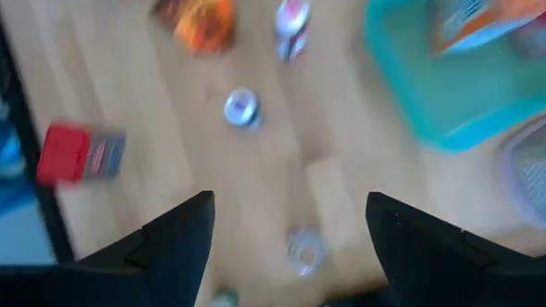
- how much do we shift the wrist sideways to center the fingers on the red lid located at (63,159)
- 22.4 centimeters left
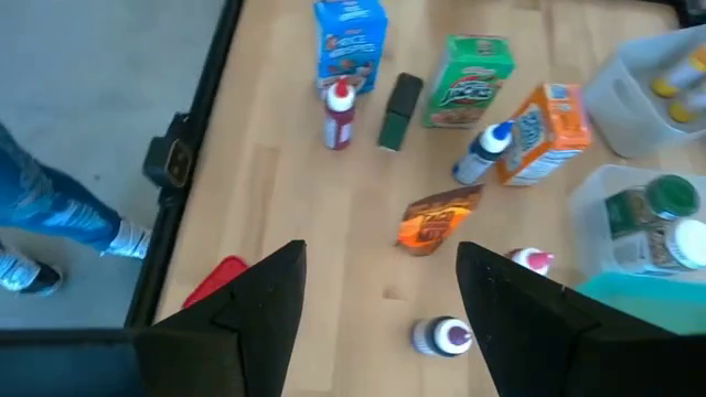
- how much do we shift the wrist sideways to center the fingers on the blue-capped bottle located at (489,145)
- 13.4 centimeters right
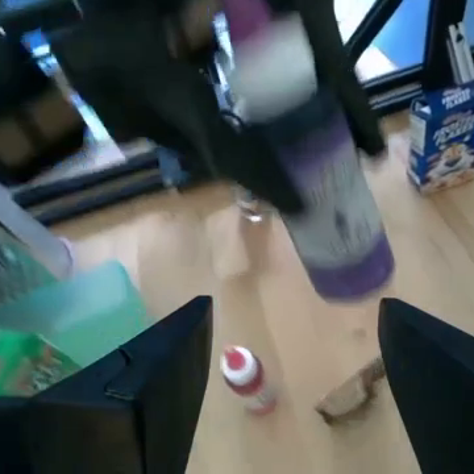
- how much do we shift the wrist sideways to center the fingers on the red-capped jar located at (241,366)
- 2.2 centimeters left
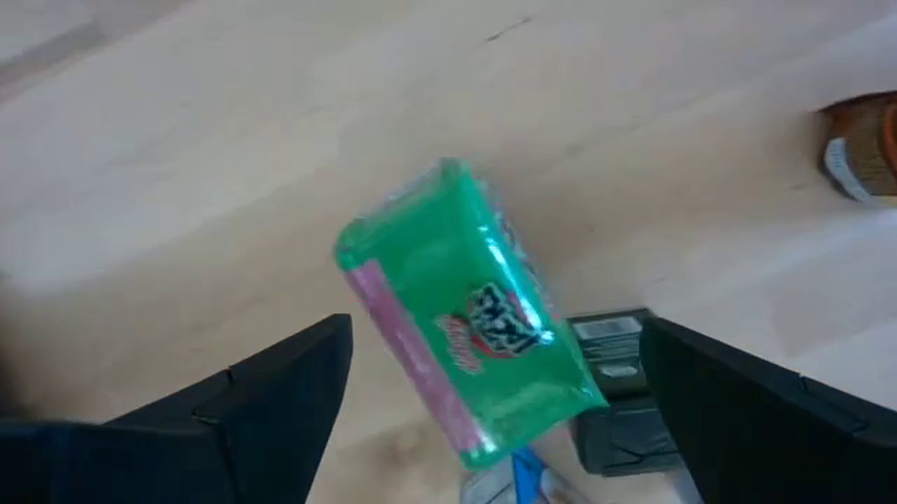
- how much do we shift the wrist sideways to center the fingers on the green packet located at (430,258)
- 1.5 centimeters left
